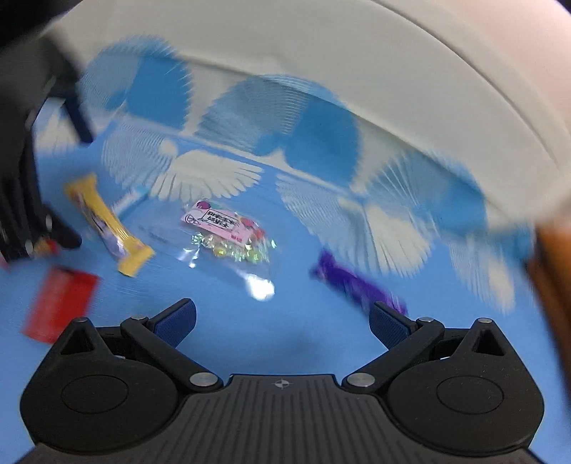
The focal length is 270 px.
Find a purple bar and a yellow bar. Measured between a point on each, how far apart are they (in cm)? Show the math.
Purple bar: at (357, 286), depth ≈ 27.0 cm
Yellow bar: at (107, 228), depth ≈ 20.3 cm
Difference in the image plane ≈ 24.3 cm
Depth difference = 27.0 − 20.3 = 6.7 cm
Distance = √(difference in the image plane² + depth difference²) = √(24.3² + 6.7²) = 25.2 cm
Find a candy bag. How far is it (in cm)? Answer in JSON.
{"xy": [228, 236], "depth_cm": 27.9}
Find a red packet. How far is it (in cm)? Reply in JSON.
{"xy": [61, 303], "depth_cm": 15.9}
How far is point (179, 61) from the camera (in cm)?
33.8
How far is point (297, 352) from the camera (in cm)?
20.7
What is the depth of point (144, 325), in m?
0.090
